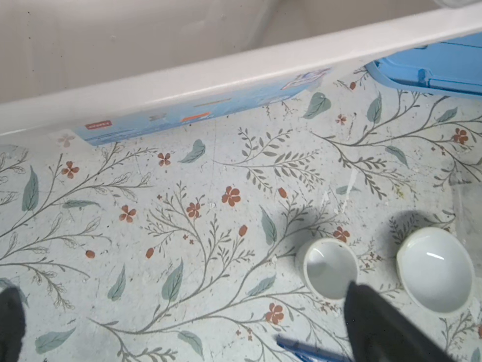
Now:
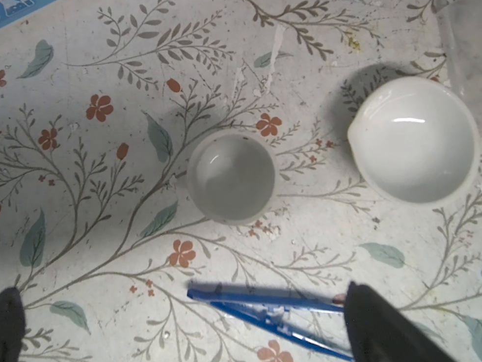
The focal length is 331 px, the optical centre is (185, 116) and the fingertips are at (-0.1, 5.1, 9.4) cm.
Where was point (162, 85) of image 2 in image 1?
[274, 190]
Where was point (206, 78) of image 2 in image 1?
[304, 193]
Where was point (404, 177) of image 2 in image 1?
[427, 292]
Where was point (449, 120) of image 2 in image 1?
[458, 261]
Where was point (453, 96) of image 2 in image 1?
[461, 246]
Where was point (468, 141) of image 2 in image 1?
[468, 278]
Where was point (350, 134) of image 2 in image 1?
[398, 256]
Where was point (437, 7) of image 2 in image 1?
[452, 182]
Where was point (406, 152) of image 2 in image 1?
[430, 276]
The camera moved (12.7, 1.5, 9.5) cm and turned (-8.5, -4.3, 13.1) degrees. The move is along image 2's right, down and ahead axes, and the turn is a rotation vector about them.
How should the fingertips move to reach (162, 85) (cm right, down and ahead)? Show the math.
Same point in image 1: (274, 190)
Lens distortion: small
Corrected for the turn = (274, 190) rotated by (8.5, 4.3, -13.1) degrees = (308, 116)
Parallax in x = 308 - 162 = 146 px
Pixels from centre = 308 - 185 = 123 px
Depth = (focal length * move right - pixels from centre * move ahead) / parallax = (331 * 12.7 - 123 * 9.5) / 146 = (4203.7 - 1168.5) / 146 = 3035.2 / 146 = 20.8 cm
Right of the camera: about -1.4 cm
Down from the camera: about -1.8 cm
From the fingertips = (right, down, depth) - fingertips = (-1.4, -1.8, 20.8) - (-0.1, 5.1, 9.4) = (-1.3, -6.9, 11.4) cm
Between the fingers? no
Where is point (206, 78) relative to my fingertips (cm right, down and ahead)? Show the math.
Same point in image 1: (304, 193)
Lens distortion: small
Corrected for the turn = (304, 193) rotated by (8.5, 4.3, -13.1) degrees = (340, 113)
Parallax in x = 340 - 206 = 134 px
Pixels from centre = 340 - 185 = 155 px
Depth = (focal length * move right - pixels from centre * move ahead) / parallax = (331 * 12.7 - 155 * 9.5) / 134 = (4203.7 - 1472.5) / 134 = 2731.2 / 134 = 20.4 cm
Right of the camera = (x - centre x) * depth / focal length = (206 - 185) * 20.4 / 331 = 1.3 cm
Down from the camera = (y - centre y) * depth / focal length = (78 - 116) * 20.4 / 331 = -2.3 cm
From the fingertips = (right, down, depth) - fingertips = (1.3, -2.3, 20.4) - (-0.1, 5.1, 9.4) = (1.4, -7.4, 11.0) cm
Between the fingers? no
